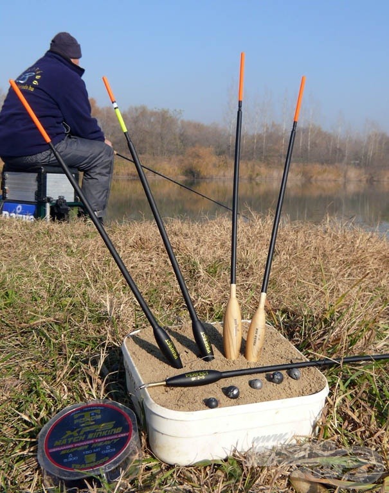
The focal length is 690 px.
### What's the range from the camera to the dark grey trousers, in centimetres? Number only.
429

### Please compute the straight-line distance between the dark grey trousers at column 83, row 162 and the knitted beanie hat at column 65, row 45. Give it in centimetres. Number only.
70

